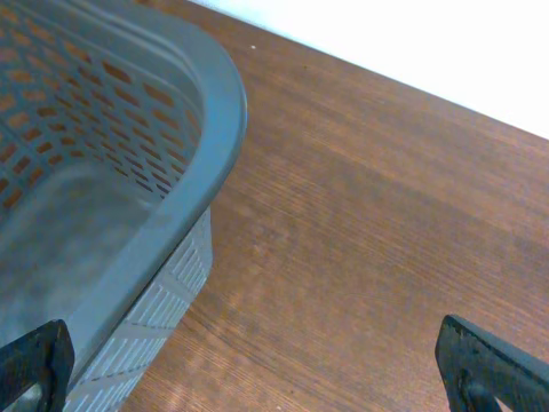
Is the grey basket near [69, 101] on the left or right of the gripper as seen in the photo?
Options: left | right

left

In the gripper's frame of reference, is the grey basket up or down from the jaws' axis, and how much?

up: 9 mm

Along the approach direction, how far must the gripper still advance to reach the grey basket?
Options: 280 mm | 159 mm

280 mm

